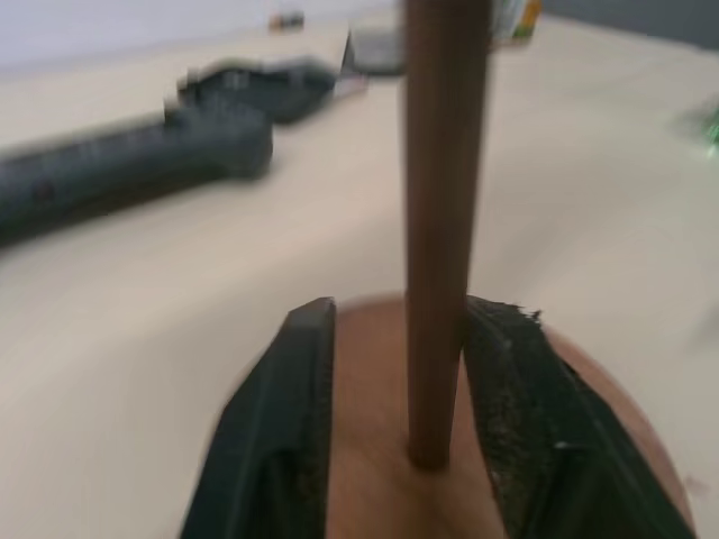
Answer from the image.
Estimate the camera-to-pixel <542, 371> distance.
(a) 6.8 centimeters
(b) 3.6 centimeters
(a) 6.8 centimeters
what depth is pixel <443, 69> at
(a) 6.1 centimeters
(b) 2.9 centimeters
(a) 6.1 centimeters
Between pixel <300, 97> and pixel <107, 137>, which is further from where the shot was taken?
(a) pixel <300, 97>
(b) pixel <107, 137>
(a) pixel <300, 97>
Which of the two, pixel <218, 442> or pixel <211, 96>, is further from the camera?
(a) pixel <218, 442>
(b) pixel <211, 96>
(b) pixel <211, 96>
